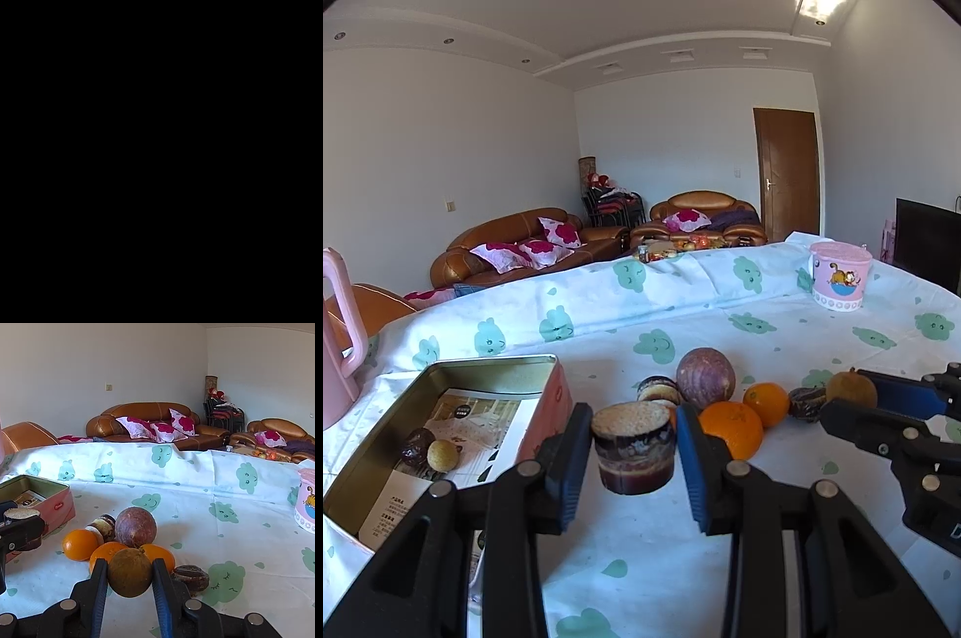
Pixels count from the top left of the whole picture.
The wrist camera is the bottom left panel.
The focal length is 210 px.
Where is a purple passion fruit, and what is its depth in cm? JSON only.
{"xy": [136, 526], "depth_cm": 21.8}
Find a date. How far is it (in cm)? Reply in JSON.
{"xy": [190, 577], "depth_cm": 16.6}
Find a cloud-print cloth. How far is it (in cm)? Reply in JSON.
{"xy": [262, 582], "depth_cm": 18.0}
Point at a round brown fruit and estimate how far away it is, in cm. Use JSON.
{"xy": [129, 574], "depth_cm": 10.7}
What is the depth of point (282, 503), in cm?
31.6
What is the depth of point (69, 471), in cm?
44.8
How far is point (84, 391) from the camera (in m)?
2.281
